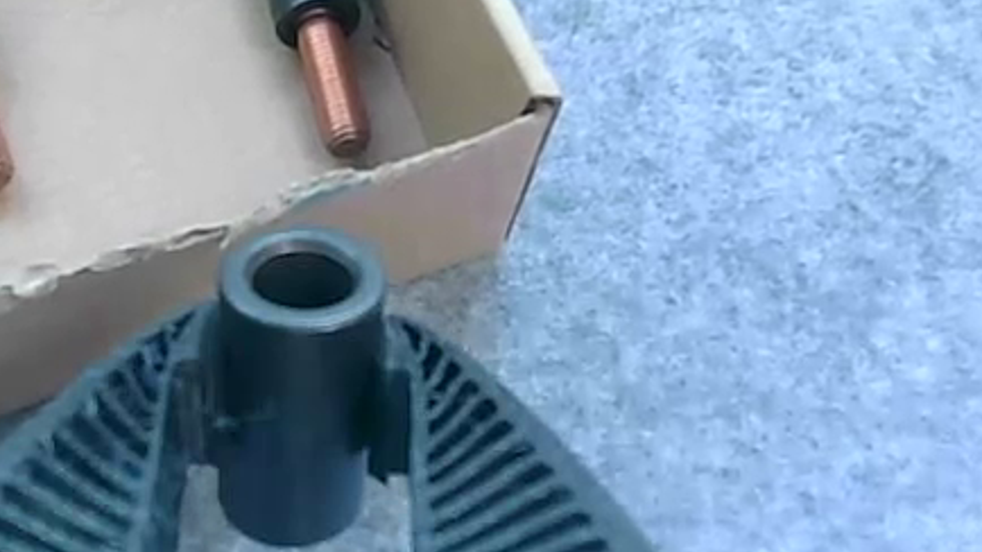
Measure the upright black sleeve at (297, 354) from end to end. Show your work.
Actual size ≈ 4.1 cm
Endpoints: (275, 546), (312, 229)
Size in the image = √((312 - 275)² + (546 - 229)²) = 319 px
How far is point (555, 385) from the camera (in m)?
0.184
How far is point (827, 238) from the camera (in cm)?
20.0
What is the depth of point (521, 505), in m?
0.091
